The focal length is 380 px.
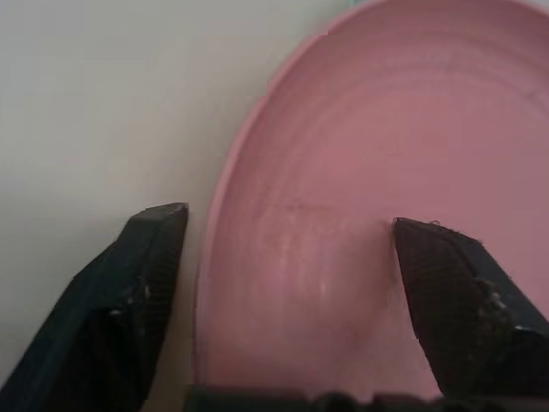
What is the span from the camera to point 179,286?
9.3 centimetres

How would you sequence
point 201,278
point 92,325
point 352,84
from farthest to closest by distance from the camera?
point 352,84
point 201,278
point 92,325

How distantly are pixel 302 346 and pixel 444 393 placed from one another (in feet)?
0.112

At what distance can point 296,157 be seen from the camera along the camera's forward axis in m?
0.108

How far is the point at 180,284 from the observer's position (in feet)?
0.306

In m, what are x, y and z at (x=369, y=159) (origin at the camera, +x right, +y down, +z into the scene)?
(0.030, -0.015, 0.117)

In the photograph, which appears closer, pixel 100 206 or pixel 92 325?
pixel 92 325

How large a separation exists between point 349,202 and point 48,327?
0.081 metres

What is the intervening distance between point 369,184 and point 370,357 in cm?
5.0

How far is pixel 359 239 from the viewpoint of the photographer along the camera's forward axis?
109mm

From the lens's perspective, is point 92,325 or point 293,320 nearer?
point 92,325

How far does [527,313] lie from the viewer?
63mm

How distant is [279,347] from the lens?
9.5 centimetres

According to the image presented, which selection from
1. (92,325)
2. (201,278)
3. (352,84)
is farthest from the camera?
(352,84)

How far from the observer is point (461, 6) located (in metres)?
0.124

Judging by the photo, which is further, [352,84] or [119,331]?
[352,84]

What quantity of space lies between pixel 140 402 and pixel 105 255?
0.029 m

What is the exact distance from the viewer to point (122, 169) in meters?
0.102

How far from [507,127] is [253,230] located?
0.357 ft

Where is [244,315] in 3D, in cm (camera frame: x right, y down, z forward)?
(-0.7, 2.7, 9.2)

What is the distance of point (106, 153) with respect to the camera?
10.2 cm

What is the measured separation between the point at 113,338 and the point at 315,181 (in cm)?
6.7

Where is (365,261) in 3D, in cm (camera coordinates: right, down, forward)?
(2.6, 1.6, 10.8)
